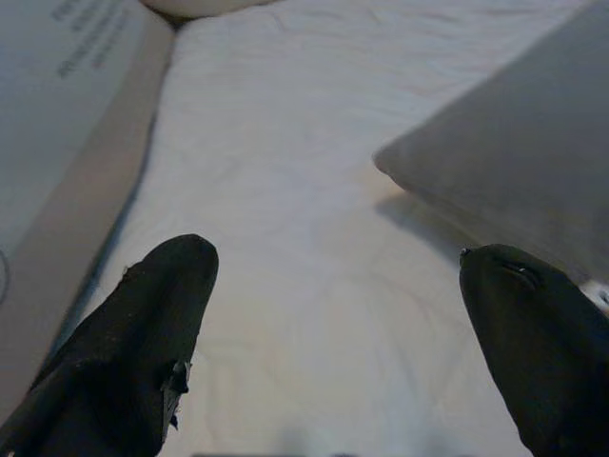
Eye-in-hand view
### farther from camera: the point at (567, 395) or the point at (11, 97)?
The point at (11, 97).

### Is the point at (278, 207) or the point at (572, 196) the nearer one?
I'd say the point at (572, 196).

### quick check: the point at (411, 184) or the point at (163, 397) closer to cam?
The point at (163, 397), it seems.

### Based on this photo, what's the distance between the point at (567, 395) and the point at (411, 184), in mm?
About 242 millimeters apart.

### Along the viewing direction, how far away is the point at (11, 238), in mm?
The depth is 313 millimeters.

